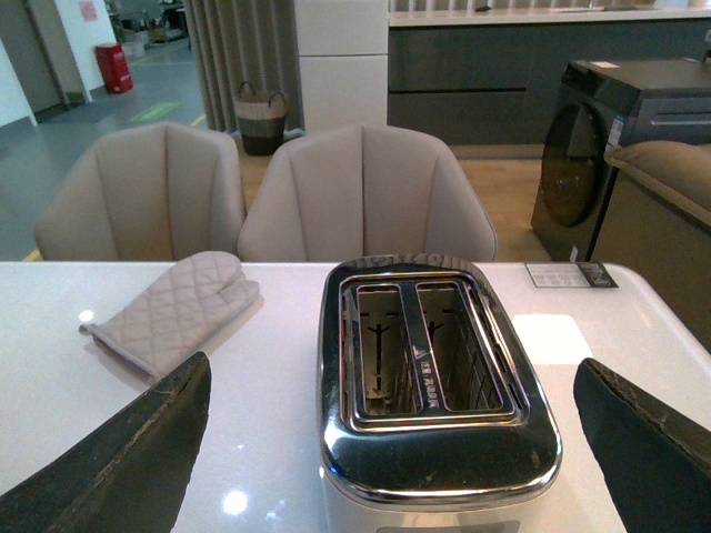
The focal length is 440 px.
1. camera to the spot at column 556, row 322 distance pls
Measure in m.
0.652 meters
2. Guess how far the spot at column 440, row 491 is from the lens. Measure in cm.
24.6 centimeters
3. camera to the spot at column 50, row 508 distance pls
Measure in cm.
5.9 centimeters
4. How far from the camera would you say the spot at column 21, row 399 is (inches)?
21.2 inches
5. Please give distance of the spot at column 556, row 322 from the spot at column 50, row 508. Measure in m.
0.684 meters
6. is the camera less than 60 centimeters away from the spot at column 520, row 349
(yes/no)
yes
